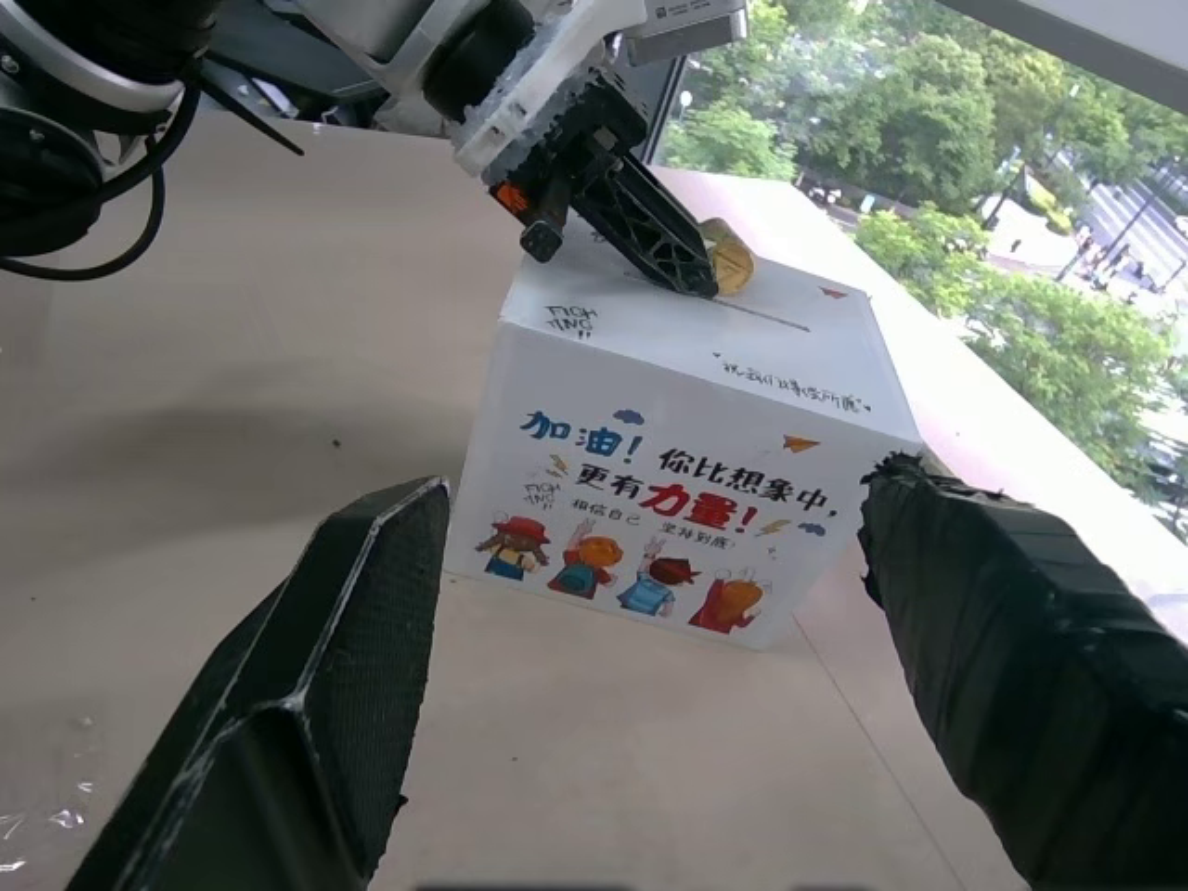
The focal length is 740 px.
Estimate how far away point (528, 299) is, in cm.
28.6
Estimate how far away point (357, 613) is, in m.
0.07
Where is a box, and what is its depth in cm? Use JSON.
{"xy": [674, 450], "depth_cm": 30.6}
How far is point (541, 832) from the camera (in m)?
0.29
